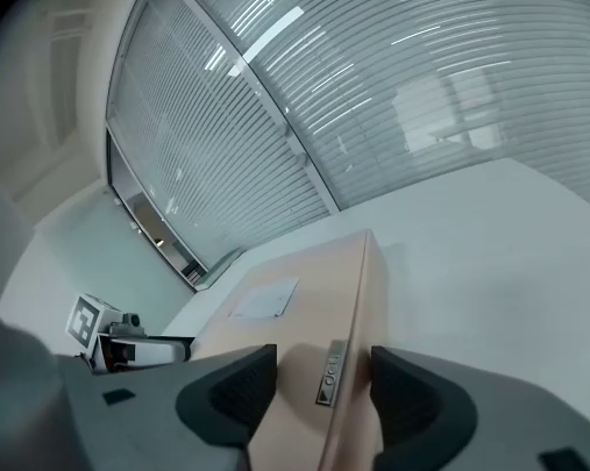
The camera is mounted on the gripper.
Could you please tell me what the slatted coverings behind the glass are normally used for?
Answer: Blocking light and giving privacy
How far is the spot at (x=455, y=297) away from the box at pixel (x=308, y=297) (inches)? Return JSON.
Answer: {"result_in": 5.4}
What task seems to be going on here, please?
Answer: Gripping a pinkish box-like object
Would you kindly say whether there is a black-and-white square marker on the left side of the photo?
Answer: Yes, there is a black-and-white square marker on the left.
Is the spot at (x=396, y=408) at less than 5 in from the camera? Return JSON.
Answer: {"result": true}
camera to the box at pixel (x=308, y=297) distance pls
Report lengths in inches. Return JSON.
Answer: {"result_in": 4.9}
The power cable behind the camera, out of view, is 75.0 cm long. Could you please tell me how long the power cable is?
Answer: The power cable is 75.0 cm long.
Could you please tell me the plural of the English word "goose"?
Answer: Geese
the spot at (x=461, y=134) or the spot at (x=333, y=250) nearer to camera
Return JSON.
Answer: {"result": "spot at (x=333, y=250)"}
